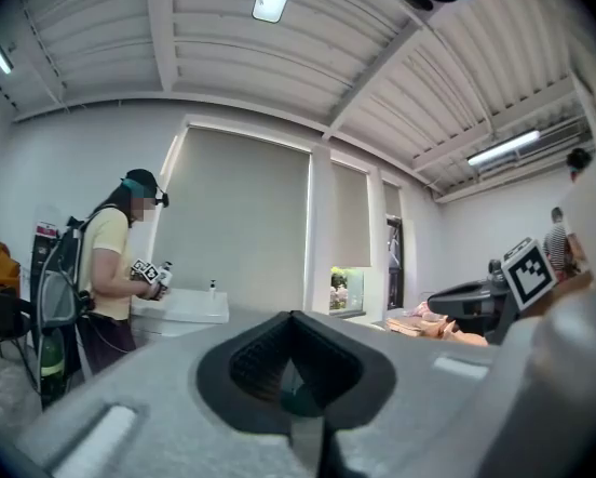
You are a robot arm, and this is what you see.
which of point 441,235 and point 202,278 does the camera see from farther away point 441,235
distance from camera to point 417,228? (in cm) 246cm
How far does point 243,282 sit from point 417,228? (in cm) 281cm
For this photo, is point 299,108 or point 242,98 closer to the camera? point 242,98
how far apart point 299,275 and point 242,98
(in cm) 200cm
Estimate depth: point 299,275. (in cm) 174cm
